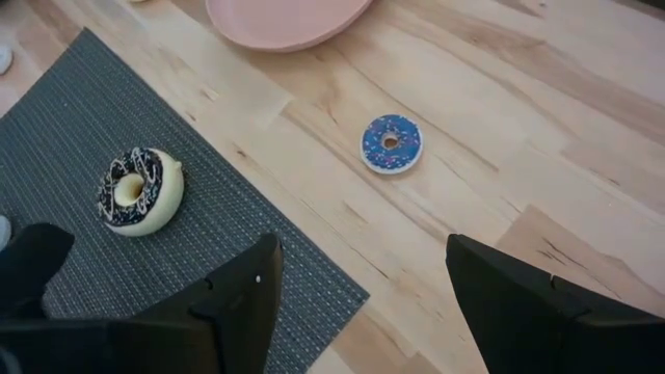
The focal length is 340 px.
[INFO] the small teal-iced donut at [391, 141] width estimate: 4.8 cm
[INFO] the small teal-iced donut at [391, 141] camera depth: 26.6 cm
